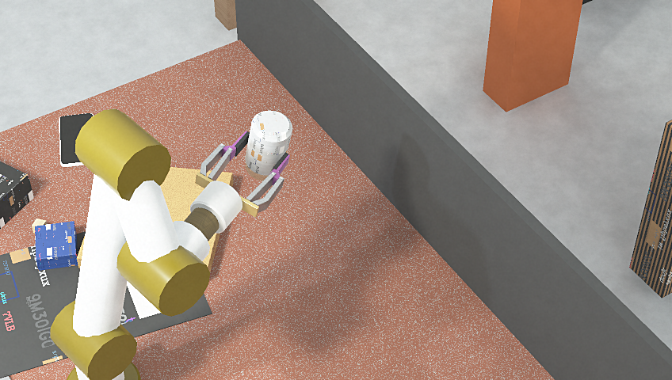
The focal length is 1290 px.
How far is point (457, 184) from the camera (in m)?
2.18
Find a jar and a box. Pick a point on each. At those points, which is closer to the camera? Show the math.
Jar: pixel (267, 142), depth: about 201.2 cm
Box: pixel (56, 245), depth: about 231.5 cm
Comparison: 201.2 < 231.5
Closer: jar
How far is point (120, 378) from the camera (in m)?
2.08
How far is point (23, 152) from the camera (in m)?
2.53
